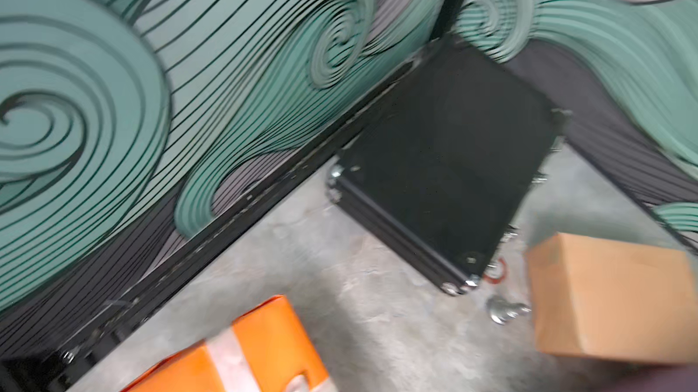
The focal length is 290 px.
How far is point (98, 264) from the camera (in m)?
0.29
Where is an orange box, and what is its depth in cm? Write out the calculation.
Location: (613, 293)
Edge pixels: (615, 359), (626, 242)
Size in the image = √((626 − 615)² + (359 − 242)²) = 118 px
Physical size ≈ 13.4 cm
Distance from the camera = focal length × physical size ÷ size in the image = 290 × 13.4 ÷ 118 = 32.9 cm
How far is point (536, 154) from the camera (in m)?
0.38
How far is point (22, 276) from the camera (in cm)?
23.4
